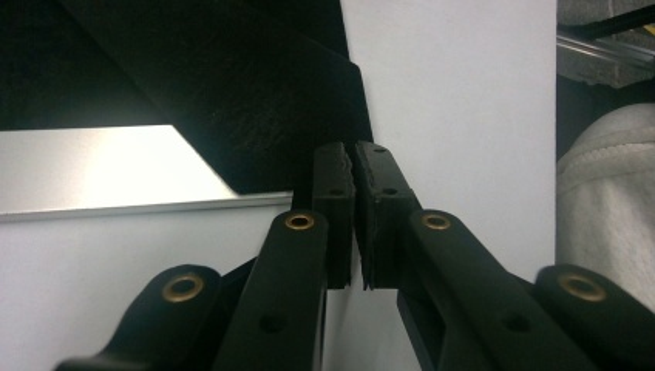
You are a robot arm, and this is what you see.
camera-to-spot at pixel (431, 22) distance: 6.0 inches
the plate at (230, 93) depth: 4.5 inches
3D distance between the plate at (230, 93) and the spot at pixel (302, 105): 1.0 inches
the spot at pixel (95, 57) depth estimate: 4.5 inches
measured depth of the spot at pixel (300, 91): 4.6 inches
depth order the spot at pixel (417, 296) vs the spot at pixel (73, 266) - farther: The spot at pixel (73, 266)
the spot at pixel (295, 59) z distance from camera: 4.9 inches
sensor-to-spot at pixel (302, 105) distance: 4.5 inches
